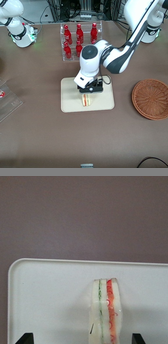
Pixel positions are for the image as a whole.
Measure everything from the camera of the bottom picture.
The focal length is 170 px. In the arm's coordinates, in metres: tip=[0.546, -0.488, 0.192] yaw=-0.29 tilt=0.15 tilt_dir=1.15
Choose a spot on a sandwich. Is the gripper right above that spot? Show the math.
Sandwich: pixel (106, 317)
Where the gripper would land: (88, 305)
Error right in the image: about 0.031 m
Error up in the image: about -0.012 m
Image right, in the arm's axes = (cos(yaw), sin(yaw)) = (cos(-0.29), sin(-0.29)) = (0.958, -0.286)
Image up, in the arm's axes = (-sin(yaw), cos(yaw)) = (0.286, 0.958)
Move = error right * image right + error up * image up = 0.031 * (0.958, -0.286) + (-0.012) * (0.286, 0.958) = (0.026, -0.020) m
Goal = tip + move = (0.546, -0.488) + (0.026, -0.020) = (0.572, -0.508) m
Distance to move = sqrt(0.026^2 + (-0.020)^2) = 0.033 m
Lined up (within 0.02 m)? 0.033 >= 0.02, so no
